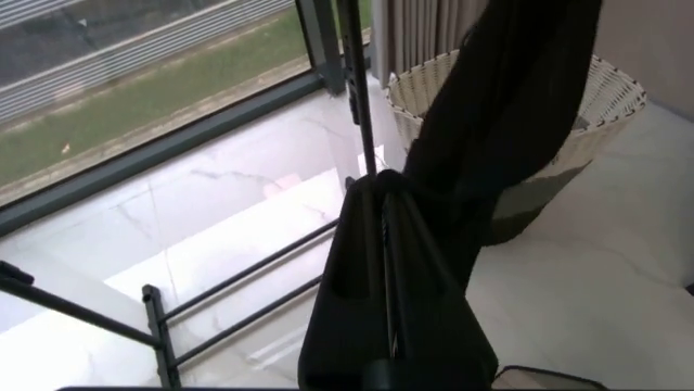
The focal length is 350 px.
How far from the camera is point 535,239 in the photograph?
1.074 meters

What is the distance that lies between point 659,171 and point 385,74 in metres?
1.030

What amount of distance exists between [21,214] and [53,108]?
458 mm

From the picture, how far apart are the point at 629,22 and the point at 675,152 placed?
52.4 centimetres

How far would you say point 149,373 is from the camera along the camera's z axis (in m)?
1.001

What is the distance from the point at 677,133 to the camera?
1.233 m

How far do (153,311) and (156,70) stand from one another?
83.7 centimetres

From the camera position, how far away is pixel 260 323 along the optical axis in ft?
3.400

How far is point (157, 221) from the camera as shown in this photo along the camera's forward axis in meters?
1.320

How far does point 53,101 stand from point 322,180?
0.942m

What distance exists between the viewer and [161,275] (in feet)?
3.878

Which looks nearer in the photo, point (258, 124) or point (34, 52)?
point (34, 52)

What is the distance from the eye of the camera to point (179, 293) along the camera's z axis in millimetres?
1133

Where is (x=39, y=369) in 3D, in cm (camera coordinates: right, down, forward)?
(-88.7, 50.6, 105.3)

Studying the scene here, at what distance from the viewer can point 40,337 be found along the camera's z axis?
43.83 inches

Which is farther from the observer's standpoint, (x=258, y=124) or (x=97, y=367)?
(x=258, y=124)

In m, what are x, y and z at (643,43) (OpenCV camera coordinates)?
(1.131, -0.575, 1.322)

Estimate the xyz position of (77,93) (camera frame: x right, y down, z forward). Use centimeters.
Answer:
(-90.2, -35.5, 121.6)

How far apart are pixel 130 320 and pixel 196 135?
0.743 metres

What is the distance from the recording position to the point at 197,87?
1.401 meters

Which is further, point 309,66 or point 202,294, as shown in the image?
point 309,66
